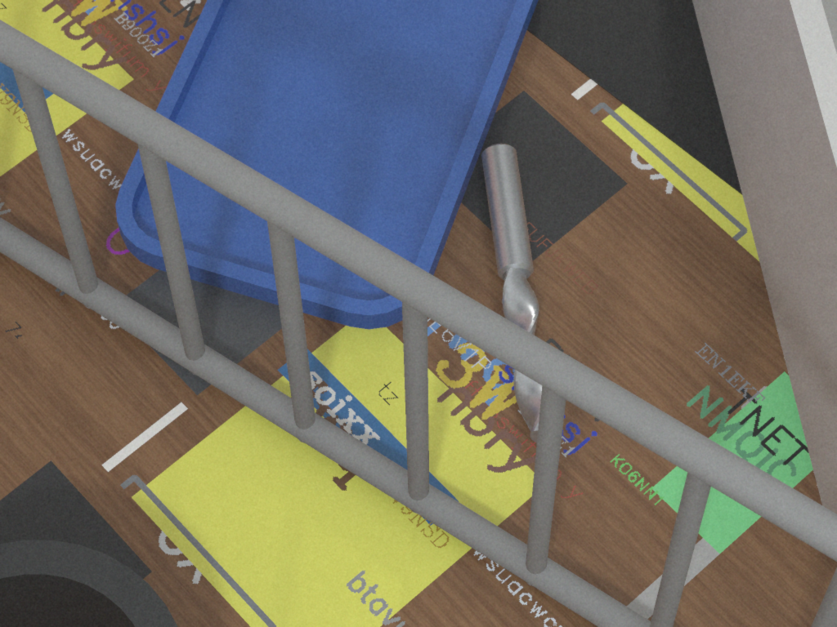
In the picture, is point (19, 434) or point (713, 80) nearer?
point (19, 434)

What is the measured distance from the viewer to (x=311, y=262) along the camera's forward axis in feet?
2.570

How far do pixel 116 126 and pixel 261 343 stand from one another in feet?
0.517

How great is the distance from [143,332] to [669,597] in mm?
210

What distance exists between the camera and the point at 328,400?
2.502 ft

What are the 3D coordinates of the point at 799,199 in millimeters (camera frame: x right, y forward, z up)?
(122, 714, 36)

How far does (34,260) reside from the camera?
2.546 ft

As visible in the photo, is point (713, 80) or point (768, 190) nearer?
point (768, 190)

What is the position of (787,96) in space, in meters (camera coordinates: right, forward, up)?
(0.117, 0.711, 0.069)

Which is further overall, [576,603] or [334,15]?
[334,15]

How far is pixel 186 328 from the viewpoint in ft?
2.416

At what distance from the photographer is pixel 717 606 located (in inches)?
28.62

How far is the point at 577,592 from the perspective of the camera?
71.7cm

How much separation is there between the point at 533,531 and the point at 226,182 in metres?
0.153

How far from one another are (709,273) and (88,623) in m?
0.246

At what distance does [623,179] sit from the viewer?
0.802 m

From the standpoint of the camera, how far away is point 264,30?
82.9cm

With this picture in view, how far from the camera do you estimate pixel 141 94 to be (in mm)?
821

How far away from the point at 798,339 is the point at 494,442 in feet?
0.352

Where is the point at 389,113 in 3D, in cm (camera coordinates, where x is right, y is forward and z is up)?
(-1.1, 81.2, 7.3)

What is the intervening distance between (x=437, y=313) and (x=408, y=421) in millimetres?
86
